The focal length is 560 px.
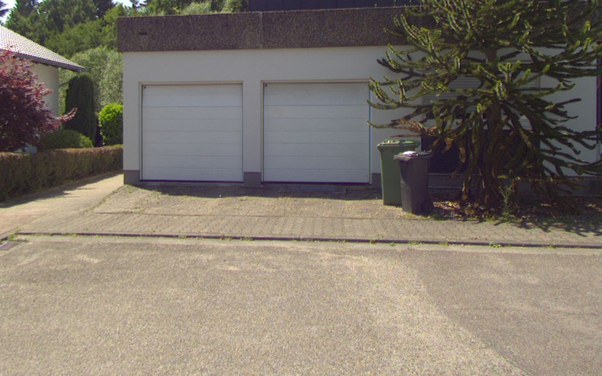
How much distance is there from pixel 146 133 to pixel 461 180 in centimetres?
667

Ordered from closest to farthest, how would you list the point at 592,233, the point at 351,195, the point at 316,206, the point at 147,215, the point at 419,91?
1. the point at 592,233
2. the point at 147,215
3. the point at 316,206
4. the point at 419,91
5. the point at 351,195

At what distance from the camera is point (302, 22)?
37.3ft

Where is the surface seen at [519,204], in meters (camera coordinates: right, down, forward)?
(3.29, 0.21, 9.14)

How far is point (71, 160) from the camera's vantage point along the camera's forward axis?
14124 millimetres

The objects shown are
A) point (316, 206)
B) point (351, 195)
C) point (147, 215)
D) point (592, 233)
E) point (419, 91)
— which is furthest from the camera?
point (351, 195)

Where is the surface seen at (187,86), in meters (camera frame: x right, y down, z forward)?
(-2.49, -2.13, 11.96)

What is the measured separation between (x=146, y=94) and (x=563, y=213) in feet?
27.0

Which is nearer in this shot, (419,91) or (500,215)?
(500,215)

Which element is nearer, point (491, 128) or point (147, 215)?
point (147, 215)

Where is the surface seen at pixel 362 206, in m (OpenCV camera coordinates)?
(0.99, 0.29, 9.61)

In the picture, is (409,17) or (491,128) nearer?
(491,128)

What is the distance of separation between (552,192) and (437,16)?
3.86m

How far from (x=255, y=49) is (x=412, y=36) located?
11.9 ft

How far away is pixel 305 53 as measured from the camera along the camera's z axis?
38.0 ft

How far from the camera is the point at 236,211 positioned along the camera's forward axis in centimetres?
910

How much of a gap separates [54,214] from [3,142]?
4.83 metres

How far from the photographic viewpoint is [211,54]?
11684 millimetres

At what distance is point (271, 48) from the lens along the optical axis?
11612mm

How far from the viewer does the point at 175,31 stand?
11.5 m

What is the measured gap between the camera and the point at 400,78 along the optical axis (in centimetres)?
955

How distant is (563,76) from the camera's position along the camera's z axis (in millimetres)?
9619

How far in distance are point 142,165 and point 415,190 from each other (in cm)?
608
